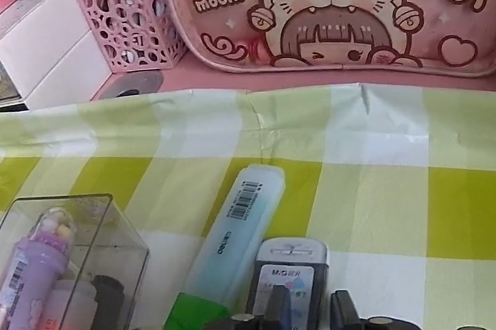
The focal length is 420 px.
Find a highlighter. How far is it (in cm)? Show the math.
Pixel: (236, 228)
Edge pixels: (203, 242), (252, 265)
Size in the image = √((252 − 203)² + (265 − 242)²) = 54 px
Actual size ≈ 2.4 cm
Distance = focal length × actual size / size in the image = 420 × 2.4 / 54 = 18.7 cm
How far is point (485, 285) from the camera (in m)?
0.16
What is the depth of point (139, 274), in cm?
19.0
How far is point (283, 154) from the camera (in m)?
0.23
